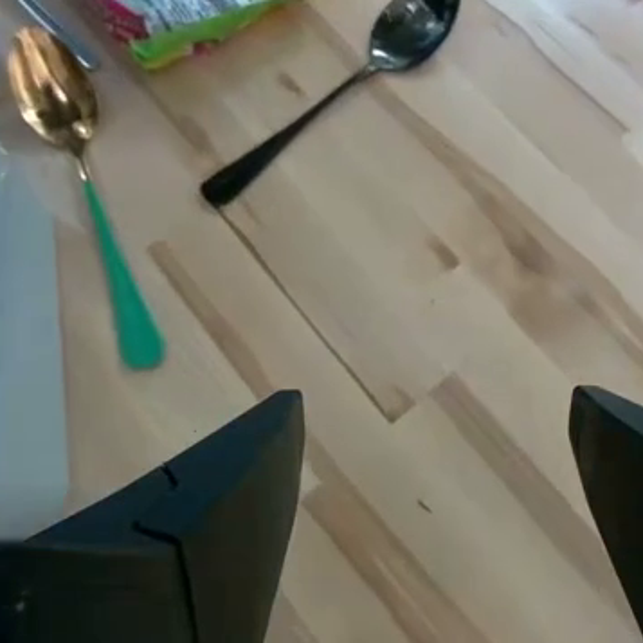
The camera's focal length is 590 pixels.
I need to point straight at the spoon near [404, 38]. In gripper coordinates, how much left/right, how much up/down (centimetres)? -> left by 0.6; up by 9.0
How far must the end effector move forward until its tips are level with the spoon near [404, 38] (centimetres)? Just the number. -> 29.4
